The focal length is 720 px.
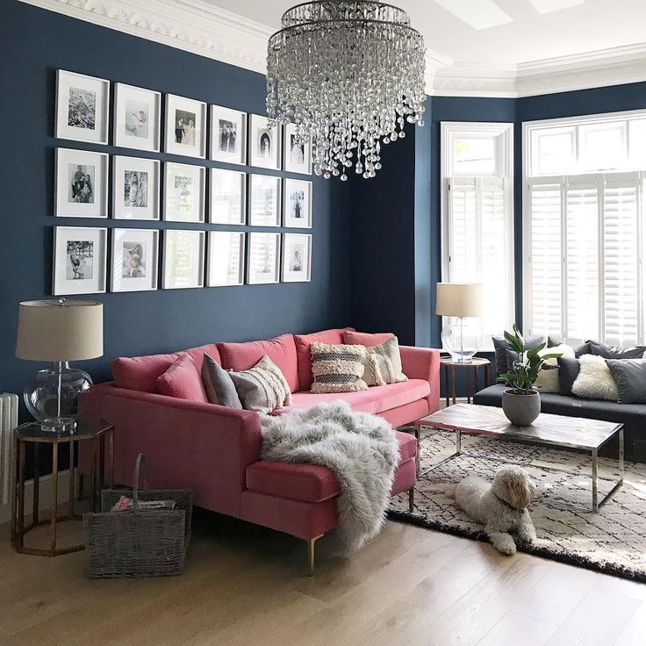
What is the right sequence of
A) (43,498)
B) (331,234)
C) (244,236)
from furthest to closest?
(331,234) → (244,236) → (43,498)

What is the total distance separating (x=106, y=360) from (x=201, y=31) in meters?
2.29

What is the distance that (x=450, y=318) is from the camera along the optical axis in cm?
661

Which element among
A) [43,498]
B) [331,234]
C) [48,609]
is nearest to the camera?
[48,609]

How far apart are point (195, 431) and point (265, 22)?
300cm

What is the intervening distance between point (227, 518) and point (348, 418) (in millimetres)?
887

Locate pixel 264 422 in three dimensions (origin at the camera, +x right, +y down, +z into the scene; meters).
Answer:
(-0.31, 0.52, 3.75)

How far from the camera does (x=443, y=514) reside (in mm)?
3994

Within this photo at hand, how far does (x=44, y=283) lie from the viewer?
4066 millimetres

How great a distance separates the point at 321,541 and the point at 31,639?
143 centimetres

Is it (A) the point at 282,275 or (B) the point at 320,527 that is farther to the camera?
(A) the point at 282,275

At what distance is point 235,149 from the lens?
519 cm

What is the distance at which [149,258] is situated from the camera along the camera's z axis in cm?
464

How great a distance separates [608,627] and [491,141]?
4.78m

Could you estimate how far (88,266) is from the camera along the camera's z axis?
4.26 m

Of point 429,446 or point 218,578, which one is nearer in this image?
point 218,578

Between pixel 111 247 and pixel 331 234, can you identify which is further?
pixel 331 234

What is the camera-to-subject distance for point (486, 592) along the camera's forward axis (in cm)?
312

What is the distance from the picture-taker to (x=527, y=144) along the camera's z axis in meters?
6.48

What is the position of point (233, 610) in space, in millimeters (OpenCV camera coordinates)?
(-368, 1187, 2959)

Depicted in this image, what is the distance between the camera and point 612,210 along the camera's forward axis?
6.05 meters

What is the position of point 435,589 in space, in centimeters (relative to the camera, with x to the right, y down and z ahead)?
(49, 117, 314)

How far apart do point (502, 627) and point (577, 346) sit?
12.8 feet
